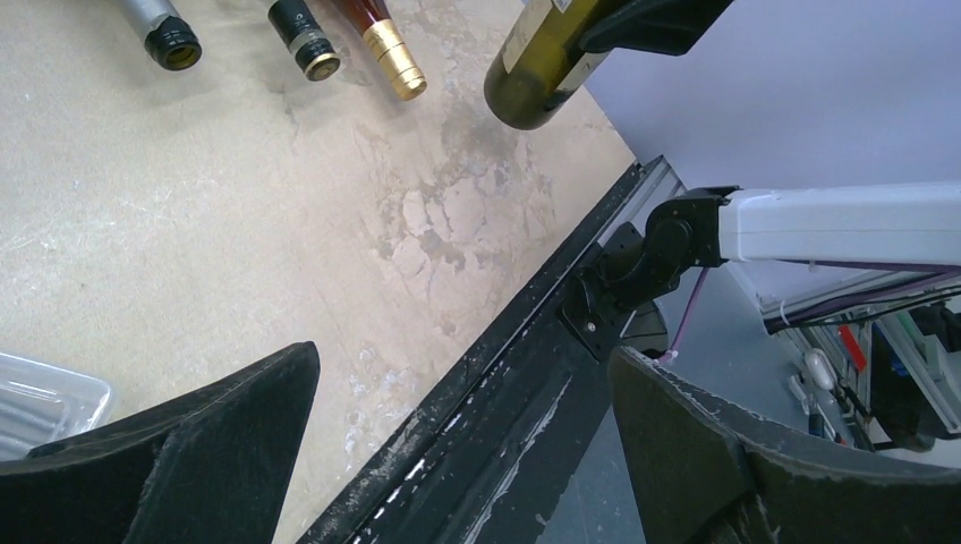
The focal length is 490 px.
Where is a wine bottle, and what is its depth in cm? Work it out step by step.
Pixel: (298, 28)
Opposite edges: (288, 48), (319, 27)
Size in the image = √((319 - 288)² + (48 - 27)²) = 37 px
Physical size ≈ 2.7 cm
Distance from the camera = focal length × physical size / size in the image = 490 × 2.7 / 37 = 35.8 cm
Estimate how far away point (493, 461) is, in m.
0.37
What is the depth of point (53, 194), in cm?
27.1
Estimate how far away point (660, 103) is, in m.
0.70
